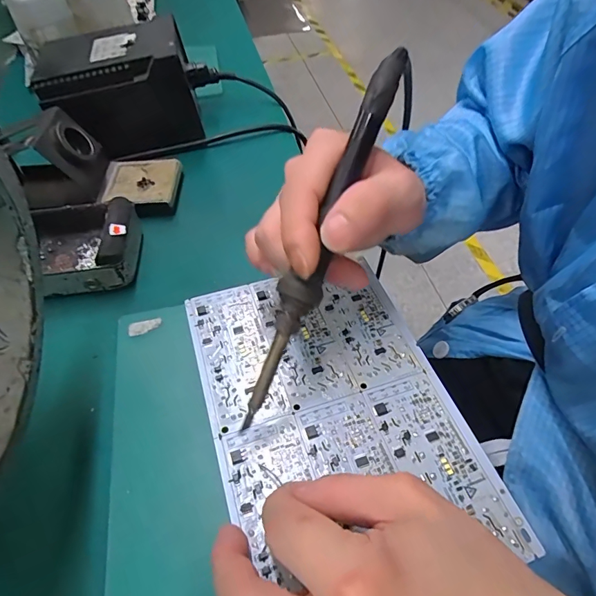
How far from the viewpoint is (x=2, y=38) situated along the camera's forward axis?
0.615 metres

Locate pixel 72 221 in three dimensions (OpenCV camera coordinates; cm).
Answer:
(-19.5, -6.5, 36.2)

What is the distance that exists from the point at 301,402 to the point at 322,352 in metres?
0.037

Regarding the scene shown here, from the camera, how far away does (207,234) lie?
1.281ft

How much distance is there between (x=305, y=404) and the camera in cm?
23.3

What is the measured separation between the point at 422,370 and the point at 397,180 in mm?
116

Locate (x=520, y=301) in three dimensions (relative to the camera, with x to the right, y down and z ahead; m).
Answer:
(0.249, 0.005, 0.450)

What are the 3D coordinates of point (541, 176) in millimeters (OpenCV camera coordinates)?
(186, -92, 314)

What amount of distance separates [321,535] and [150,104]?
424 millimetres

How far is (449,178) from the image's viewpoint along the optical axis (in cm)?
25.0

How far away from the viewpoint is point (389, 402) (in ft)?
0.765

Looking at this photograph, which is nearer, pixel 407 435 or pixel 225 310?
pixel 407 435

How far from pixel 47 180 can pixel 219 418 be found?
0.346m

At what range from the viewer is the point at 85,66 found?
1.277ft

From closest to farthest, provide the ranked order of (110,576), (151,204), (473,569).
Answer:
(473,569) < (110,576) < (151,204)

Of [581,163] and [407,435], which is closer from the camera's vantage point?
[407,435]

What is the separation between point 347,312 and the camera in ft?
0.906

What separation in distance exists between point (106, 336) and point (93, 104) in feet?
0.799

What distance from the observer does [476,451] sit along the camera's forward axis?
21.3 centimetres

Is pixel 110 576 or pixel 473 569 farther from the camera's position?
pixel 110 576

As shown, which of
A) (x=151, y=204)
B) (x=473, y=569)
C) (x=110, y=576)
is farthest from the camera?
(x=151, y=204)

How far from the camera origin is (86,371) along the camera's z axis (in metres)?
0.281

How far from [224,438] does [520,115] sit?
0.318 m
